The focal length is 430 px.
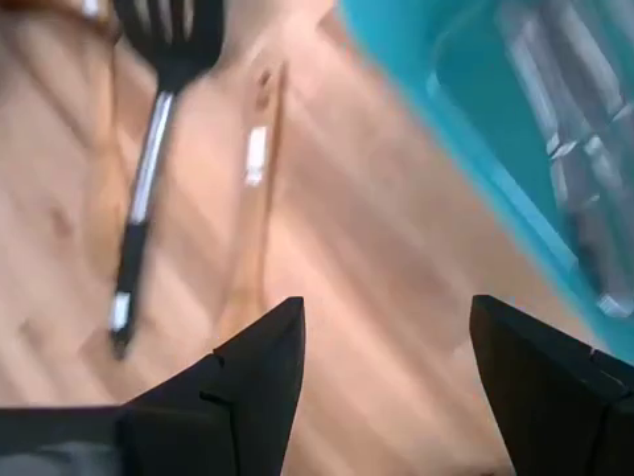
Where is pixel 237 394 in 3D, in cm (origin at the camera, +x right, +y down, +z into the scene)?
(-1.1, 2.2, 6.1)

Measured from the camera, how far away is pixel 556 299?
0.266 meters

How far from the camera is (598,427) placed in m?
0.057

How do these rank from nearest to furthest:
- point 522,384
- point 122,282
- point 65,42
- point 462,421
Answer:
1. point 522,384
2. point 462,421
3. point 122,282
4. point 65,42

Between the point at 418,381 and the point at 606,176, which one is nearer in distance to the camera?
the point at 606,176

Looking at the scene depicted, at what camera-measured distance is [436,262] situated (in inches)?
11.46

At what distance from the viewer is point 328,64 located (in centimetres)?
32.2

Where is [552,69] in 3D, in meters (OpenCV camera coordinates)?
(0.150, -0.107, 0.257)

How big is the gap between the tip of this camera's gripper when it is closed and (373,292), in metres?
0.203

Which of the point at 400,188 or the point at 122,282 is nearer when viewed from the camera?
the point at 400,188

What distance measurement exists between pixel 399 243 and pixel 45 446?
0.908 feet

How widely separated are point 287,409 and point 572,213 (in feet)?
0.790

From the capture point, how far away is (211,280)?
0.360 meters

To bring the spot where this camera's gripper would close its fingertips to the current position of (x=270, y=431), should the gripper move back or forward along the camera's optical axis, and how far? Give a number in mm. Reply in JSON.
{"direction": "back", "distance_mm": 32}

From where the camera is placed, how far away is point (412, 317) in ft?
0.975

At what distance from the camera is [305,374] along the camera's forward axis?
0.332 m

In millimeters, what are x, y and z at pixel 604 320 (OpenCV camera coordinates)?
(178, 51, 247)

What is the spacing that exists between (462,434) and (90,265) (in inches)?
13.54

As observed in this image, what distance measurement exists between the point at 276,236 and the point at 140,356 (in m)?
0.171

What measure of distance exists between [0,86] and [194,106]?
0.241m

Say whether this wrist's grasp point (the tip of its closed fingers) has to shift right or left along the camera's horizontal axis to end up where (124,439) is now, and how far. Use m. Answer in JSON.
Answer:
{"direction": "left", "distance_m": 0.036}

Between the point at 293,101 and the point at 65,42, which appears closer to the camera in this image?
the point at 293,101

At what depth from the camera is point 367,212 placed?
0.310 m

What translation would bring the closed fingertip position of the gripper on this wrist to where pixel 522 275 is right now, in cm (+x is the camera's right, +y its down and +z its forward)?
(11.7, 0.6, 16.5)

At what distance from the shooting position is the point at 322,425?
32.8 centimetres

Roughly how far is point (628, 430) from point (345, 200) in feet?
0.889

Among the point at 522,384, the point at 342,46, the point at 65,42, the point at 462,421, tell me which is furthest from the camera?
the point at 65,42
